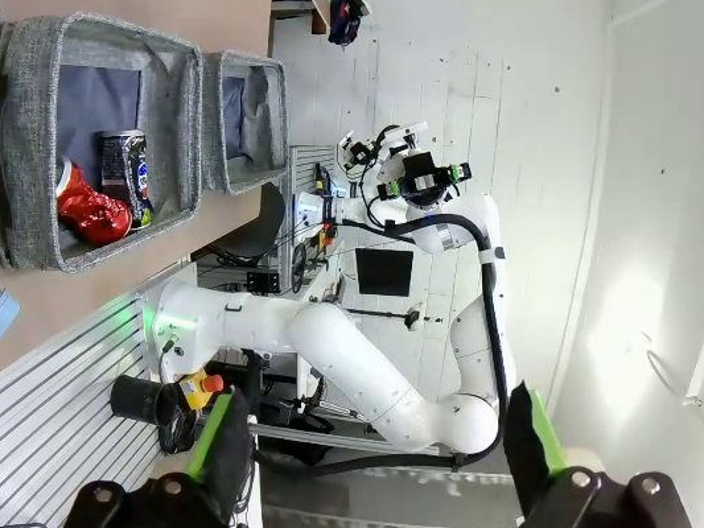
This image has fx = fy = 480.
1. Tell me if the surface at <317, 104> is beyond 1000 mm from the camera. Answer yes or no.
yes
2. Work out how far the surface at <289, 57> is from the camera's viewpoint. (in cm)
341
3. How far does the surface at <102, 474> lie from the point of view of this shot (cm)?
73
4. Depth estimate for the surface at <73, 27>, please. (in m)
0.33
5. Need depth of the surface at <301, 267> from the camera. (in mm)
2227
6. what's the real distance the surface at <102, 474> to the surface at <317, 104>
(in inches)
126
